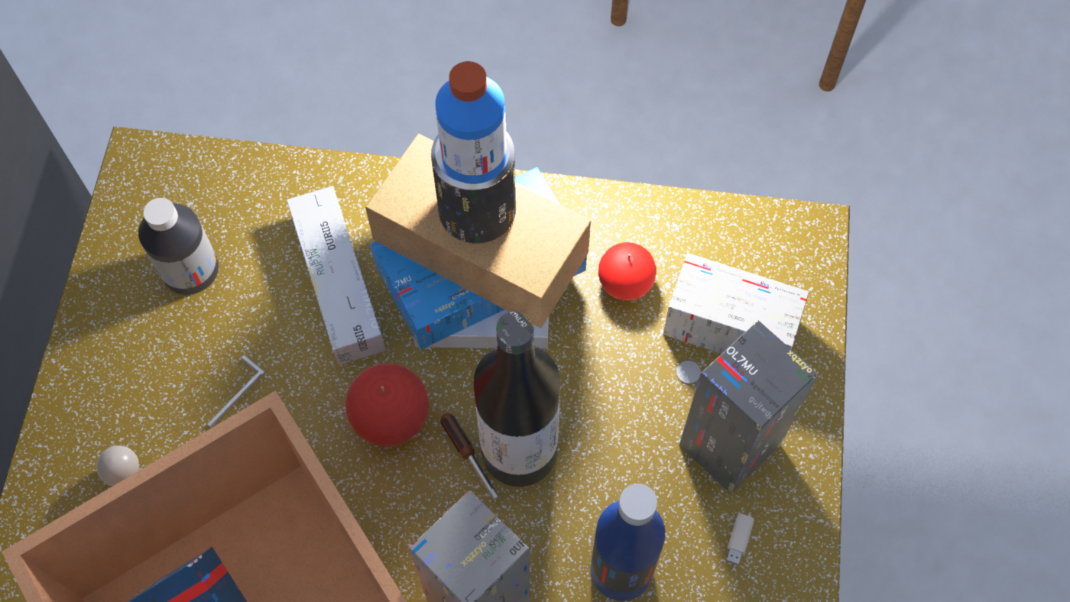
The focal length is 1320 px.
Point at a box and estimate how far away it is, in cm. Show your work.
Position in the image: (335, 276)
Edge pixels: (311, 193), (362, 358)
Size in pixels = √((362 − 311)² + (358 − 193)²) = 173 px
True size ≈ 18.8 cm
Depth = focal length × true size ÷ size in pixels = 1320 × 18.8 ÷ 173 = 143.4 cm
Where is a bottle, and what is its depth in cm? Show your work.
Position in the image: (627, 544)
Edge pixels: (595, 533), (661, 550)
Size in pixels = √((661 − 595)² + (550 − 533)²) = 68 px
True size ≈ 5.8 cm
Depth = focal length × true size ÷ size in pixels = 1320 × 5.8 ÷ 68 = 112.6 cm
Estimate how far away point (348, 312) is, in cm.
133.3
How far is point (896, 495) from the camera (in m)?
1.956
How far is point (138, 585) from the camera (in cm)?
125.5
